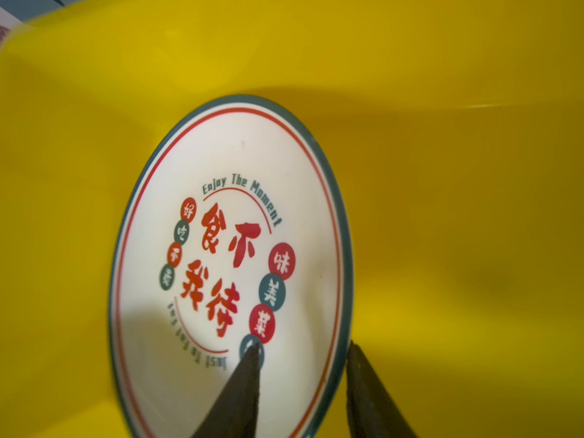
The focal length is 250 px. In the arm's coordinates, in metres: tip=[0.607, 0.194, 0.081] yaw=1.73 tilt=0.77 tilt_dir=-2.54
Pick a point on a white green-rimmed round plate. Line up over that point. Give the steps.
White green-rimmed round plate: at (234, 258)
Spot straight below the gripper: (310, 351)
Error right in the image ≈ -0.053 m
Error up in the image ≈ 0.037 m
Image right, in the arm's axes = (cos(yaw), sin(yaw)) = (cos(1.73), sin(1.73)) = (-0.159, 0.987)
Image up, in the arm's axes = (-sin(yaw), cos(yaw)) = (-0.987, -0.159)
Move = error right × image right + error up × image up = -0.053 × (-0.159, 0.987) + 0.037 × (-0.987, -0.159) = (-0.028, -0.058) m
Goal = tip + move = (0.607, 0.194) + (-0.028, -0.058) = (0.579, 0.136) m
Distance to move = √((-0.028)² + (-0.058)²) = 0.064 m
Already lined up (within 0.02 m)? 0.064 ≥ 0.02, so no
